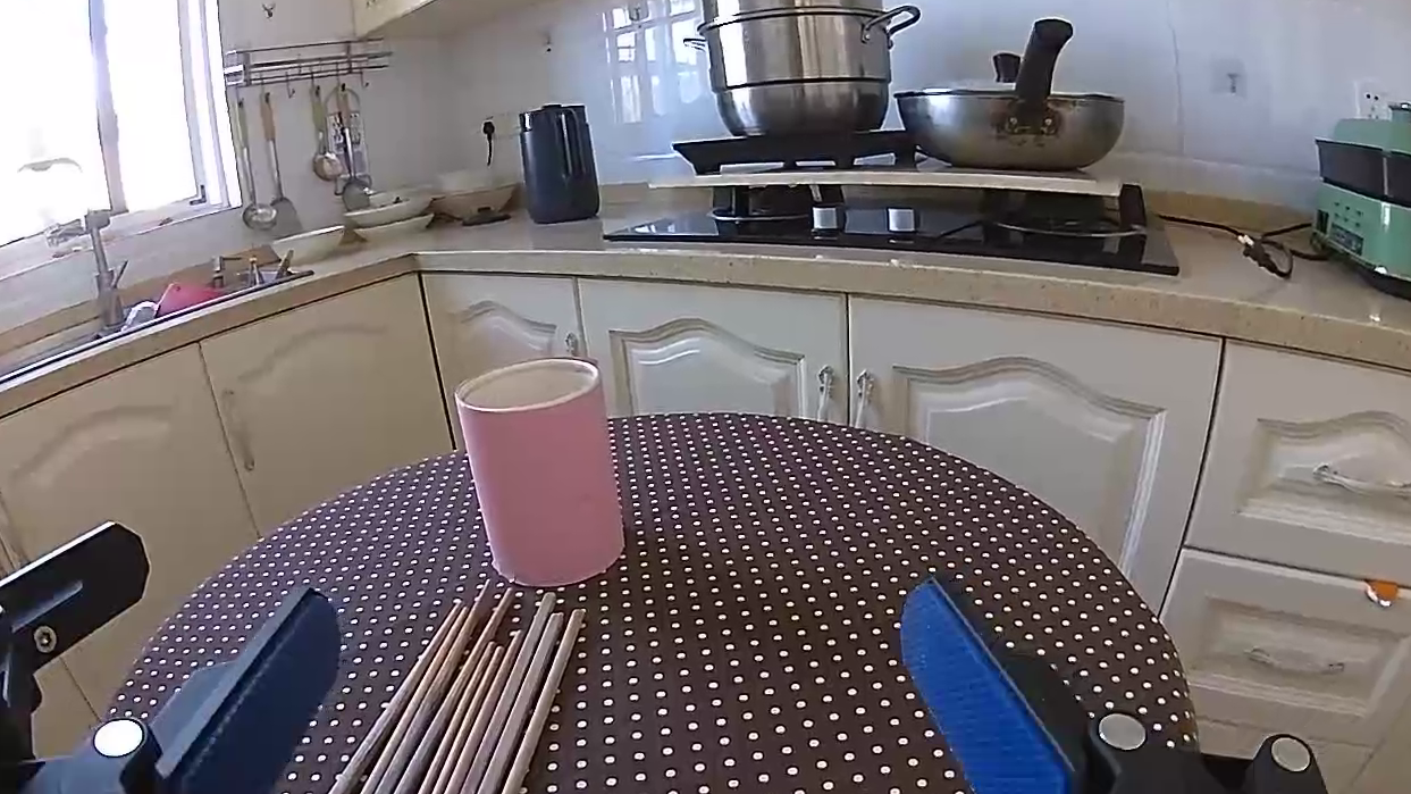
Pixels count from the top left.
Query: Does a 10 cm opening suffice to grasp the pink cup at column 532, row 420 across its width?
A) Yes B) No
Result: A
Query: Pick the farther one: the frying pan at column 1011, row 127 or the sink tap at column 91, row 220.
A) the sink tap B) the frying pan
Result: A
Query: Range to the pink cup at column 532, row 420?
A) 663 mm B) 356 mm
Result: B
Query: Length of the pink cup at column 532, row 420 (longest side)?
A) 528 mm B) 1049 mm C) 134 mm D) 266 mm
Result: C
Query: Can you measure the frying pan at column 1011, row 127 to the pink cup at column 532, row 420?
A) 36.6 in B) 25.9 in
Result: B
